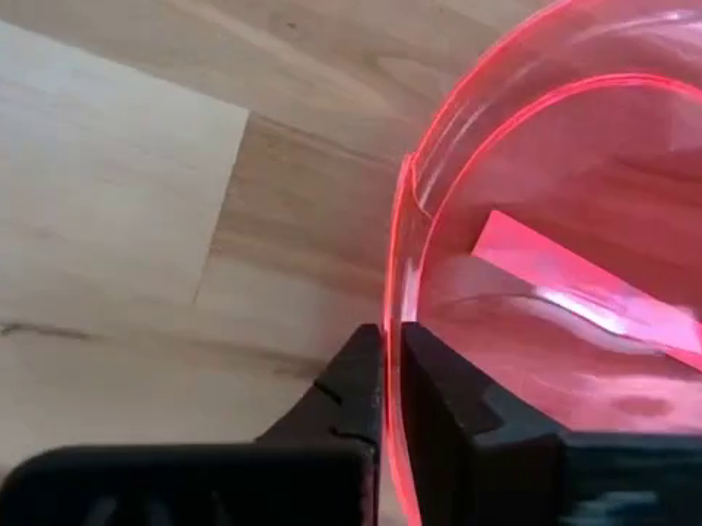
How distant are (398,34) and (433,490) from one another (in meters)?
0.095

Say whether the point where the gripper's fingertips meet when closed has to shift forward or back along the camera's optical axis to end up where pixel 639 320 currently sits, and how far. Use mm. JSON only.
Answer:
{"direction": "forward", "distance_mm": 25}

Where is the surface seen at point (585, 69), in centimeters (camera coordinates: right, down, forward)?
(5.9, -4.8, 11.9)

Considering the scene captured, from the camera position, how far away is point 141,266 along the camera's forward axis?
103 mm

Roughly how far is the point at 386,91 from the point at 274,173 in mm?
32

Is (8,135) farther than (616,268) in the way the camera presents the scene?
No

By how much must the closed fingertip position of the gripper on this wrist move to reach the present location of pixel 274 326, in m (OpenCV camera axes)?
(-0.028, -0.004, 0.004)

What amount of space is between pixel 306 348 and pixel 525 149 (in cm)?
7.3

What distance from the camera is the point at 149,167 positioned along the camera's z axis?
0.100m

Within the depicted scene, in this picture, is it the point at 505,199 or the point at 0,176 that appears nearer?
the point at 0,176

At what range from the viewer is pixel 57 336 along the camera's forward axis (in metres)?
0.101

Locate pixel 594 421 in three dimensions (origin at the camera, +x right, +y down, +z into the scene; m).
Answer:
(0.069, 0.045, 0.135)

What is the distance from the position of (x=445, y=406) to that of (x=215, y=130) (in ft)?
0.241

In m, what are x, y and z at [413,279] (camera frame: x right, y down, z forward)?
(0.015, 0.004, 0.117)

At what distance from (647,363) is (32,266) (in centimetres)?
15.9

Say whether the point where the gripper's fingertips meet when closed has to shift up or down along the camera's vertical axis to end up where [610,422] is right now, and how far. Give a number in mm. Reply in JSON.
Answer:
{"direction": "down", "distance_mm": 27}

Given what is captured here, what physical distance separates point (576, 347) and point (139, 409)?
114mm

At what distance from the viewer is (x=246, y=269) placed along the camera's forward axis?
0.109 m

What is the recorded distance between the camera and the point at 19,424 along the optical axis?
0.102 metres

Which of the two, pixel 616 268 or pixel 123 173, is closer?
pixel 123 173

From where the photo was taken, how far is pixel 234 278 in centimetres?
10.9

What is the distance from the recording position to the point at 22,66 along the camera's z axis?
9.1 cm

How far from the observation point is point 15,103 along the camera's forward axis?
3.61 inches

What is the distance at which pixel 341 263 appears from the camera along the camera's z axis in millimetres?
114

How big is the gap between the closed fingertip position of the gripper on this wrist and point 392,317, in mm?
9
